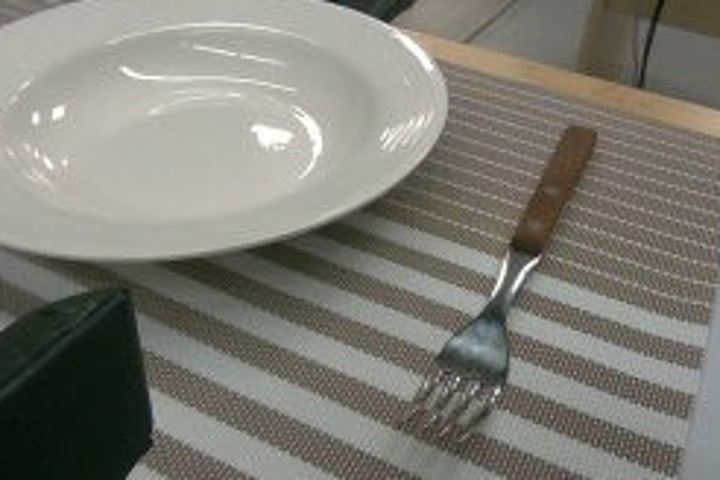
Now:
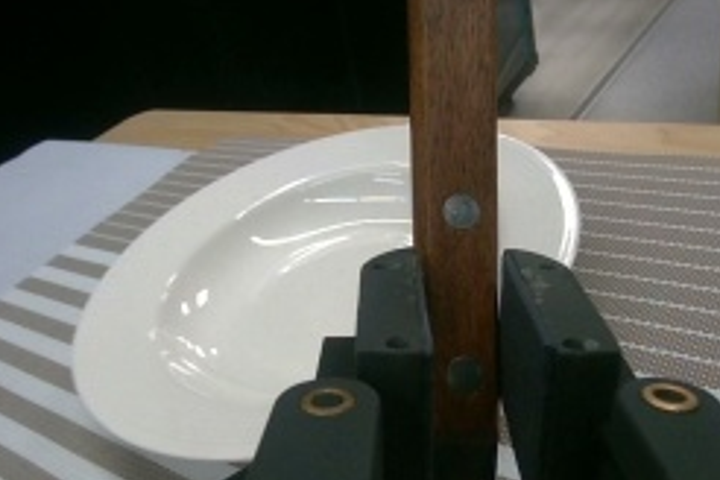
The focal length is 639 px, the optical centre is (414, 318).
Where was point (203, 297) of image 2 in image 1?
[59, 111]
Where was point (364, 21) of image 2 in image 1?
out of view
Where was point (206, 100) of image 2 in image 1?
out of view
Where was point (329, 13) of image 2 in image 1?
out of view
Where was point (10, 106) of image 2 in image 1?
out of view
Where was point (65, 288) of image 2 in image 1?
out of view
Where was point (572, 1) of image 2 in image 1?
out of view
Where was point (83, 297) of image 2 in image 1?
out of view
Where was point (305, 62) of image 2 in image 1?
out of view
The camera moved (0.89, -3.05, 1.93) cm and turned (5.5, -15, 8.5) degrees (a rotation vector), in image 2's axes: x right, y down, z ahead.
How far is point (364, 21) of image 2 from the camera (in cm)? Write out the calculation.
Match in image 1: out of view, so can't triangulate
Estimated depth ≈ 136.9 cm
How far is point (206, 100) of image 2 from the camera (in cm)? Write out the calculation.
Match in image 1: out of view, so can't triangulate
Estimated depth ≈ 118.9 cm
